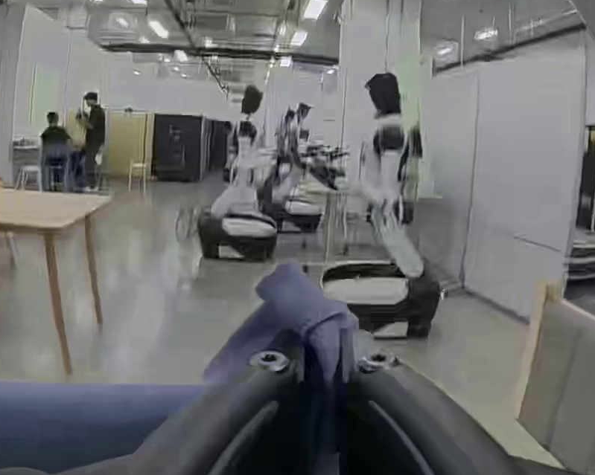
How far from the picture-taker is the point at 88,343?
2147mm

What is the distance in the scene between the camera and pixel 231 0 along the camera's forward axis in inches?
307.83

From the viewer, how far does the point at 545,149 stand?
7.523 feet

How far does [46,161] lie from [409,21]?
18.835 ft

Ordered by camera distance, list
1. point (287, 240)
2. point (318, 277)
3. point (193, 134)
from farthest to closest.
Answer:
point (193, 134), point (287, 240), point (318, 277)

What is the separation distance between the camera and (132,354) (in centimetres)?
211.6

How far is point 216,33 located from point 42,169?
4.521 meters

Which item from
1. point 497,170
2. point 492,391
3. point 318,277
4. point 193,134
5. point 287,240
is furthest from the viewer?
point 193,134

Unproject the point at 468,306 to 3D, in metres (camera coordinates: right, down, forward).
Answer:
(1.230, 0.539, 2.913)

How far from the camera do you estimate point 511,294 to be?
266.5cm

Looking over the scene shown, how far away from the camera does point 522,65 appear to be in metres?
2.398

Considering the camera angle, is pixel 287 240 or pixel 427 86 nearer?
pixel 427 86

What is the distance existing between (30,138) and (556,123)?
737.9 centimetres

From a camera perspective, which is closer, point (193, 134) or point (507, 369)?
point (507, 369)

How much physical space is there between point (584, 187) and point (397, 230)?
2.757m

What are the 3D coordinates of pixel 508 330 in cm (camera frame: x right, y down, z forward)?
(134.4, 64.9, 249.6)

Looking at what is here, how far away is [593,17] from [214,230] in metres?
3.269

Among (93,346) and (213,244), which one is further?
(213,244)

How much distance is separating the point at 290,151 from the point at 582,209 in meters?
3.102

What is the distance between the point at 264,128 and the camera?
371.1cm

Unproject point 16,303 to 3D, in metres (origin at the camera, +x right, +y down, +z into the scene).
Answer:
(-1.864, 0.518, 2.444)

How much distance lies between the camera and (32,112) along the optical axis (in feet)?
19.954

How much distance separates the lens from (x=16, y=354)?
188.0 cm
